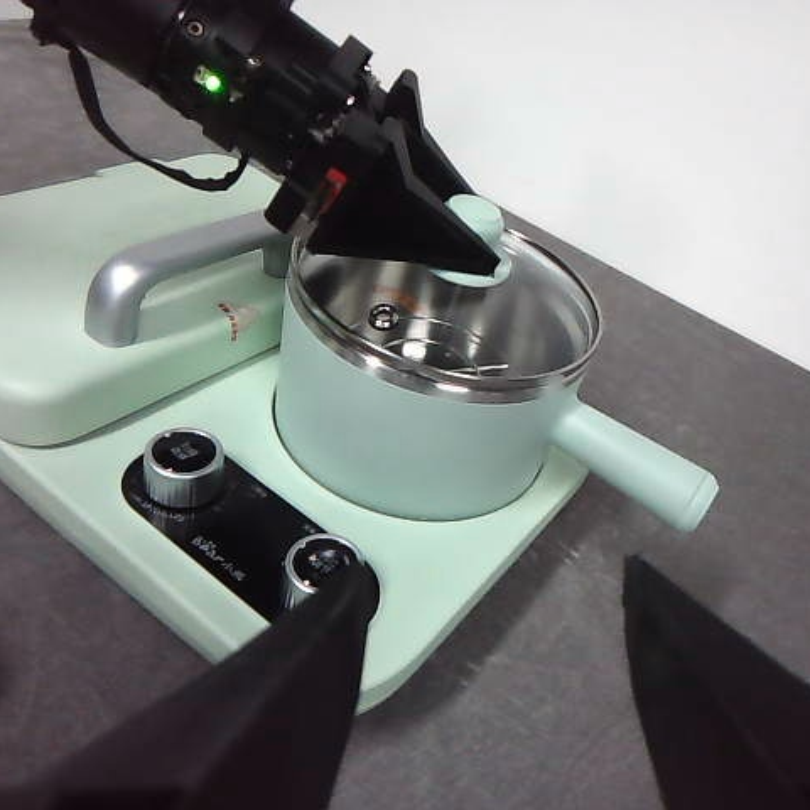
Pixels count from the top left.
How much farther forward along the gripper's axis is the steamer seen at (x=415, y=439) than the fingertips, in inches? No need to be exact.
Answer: 8
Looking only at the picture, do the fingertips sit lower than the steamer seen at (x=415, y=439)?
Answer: yes
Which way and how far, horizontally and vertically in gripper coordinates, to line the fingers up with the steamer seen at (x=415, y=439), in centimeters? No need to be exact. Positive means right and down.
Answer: [-4, 7]
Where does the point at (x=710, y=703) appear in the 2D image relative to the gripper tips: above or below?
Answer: below
